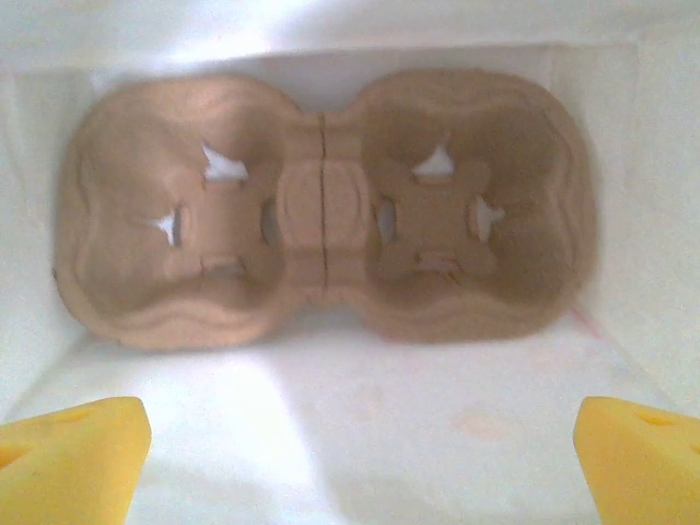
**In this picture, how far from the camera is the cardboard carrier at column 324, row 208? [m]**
0.223 m.

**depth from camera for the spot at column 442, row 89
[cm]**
20.3 cm.

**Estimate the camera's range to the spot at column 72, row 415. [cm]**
8.2 cm.

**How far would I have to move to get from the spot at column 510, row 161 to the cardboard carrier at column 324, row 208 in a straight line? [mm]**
96 mm.

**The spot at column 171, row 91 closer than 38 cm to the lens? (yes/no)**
Yes.

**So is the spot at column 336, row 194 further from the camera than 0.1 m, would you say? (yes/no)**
Yes.

